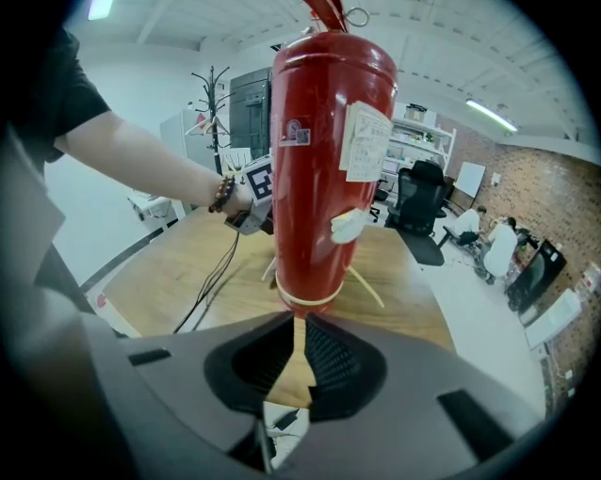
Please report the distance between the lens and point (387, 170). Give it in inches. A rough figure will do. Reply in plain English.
From the viewpoint of this photo, point (387, 170) is 92in away.

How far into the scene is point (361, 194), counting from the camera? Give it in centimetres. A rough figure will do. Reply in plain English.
The camera sees point (361, 194) at a depth of 12cm.

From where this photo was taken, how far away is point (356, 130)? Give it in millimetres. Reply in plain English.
Point (356, 130) is at a depth of 83mm.

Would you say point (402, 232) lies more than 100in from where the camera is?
no

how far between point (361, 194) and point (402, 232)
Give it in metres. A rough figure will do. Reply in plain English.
A string stretched from point (361, 194) to point (402, 232) would measure 1.36m.

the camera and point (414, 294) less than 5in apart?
no

